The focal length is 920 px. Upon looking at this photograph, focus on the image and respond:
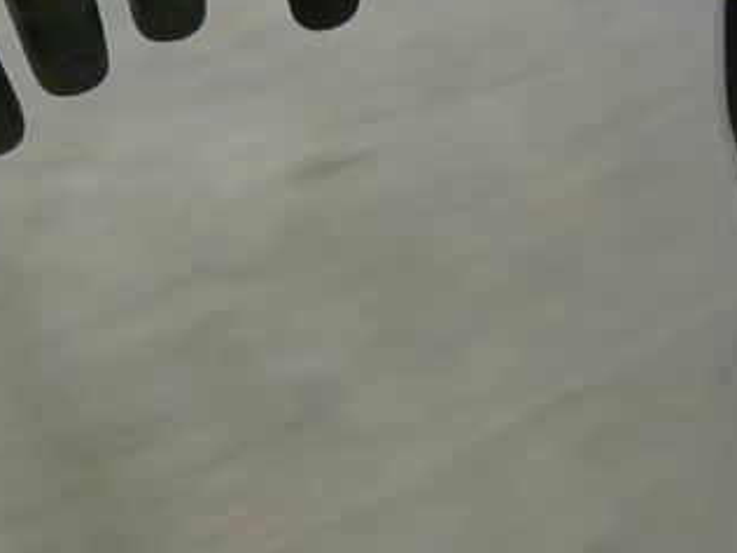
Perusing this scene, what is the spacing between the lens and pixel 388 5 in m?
0.85

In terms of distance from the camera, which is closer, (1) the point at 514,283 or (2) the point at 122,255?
(2) the point at 122,255

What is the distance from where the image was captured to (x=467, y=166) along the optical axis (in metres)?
0.83

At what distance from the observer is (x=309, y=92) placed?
78.4 cm

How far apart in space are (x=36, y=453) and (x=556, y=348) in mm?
445

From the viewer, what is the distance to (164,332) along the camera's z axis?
2.161 ft

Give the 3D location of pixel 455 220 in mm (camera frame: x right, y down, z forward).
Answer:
(76, -47, 807)

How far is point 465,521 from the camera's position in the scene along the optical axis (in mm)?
713

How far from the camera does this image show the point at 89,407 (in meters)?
0.62

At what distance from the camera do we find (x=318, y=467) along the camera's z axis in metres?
0.68

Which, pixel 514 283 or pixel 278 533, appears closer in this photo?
pixel 278 533

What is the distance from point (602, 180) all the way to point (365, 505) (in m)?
0.41

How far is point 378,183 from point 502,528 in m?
0.30

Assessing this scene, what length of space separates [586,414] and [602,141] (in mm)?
280

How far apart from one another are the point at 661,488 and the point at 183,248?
468 mm

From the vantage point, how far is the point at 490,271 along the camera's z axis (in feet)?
2.64

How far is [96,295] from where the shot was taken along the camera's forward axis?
64.7cm

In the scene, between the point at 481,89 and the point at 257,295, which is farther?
the point at 481,89

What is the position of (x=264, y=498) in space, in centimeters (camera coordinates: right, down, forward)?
(-7.5, 16.1, 65.0)

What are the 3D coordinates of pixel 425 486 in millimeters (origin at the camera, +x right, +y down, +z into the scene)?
(45, 165, 708)

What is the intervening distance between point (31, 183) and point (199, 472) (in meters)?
0.24
